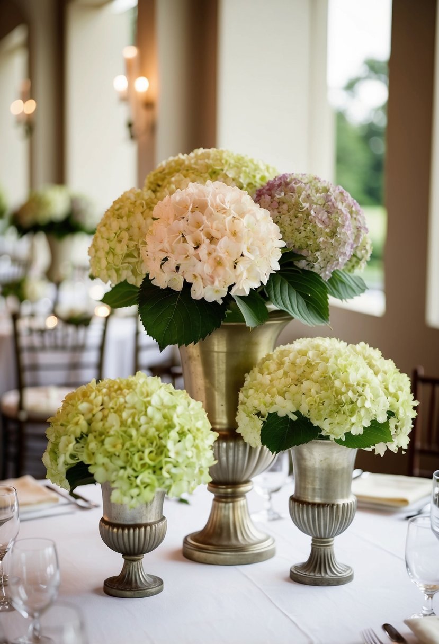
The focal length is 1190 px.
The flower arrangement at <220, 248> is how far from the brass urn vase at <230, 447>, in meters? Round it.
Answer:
Best guess: 0.3 meters.
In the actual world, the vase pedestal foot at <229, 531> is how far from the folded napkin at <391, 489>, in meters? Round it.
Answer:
Straight line: 0.3 meters.
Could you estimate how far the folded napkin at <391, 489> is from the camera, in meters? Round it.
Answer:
The camera is 1.8 meters from the folded napkin at <391, 489>.
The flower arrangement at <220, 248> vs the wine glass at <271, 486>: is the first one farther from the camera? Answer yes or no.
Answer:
no
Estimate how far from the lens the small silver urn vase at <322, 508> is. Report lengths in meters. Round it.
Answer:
Its depth is about 1.5 meters.
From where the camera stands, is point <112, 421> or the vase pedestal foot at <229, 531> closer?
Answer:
Point <112, 421> sits closer.
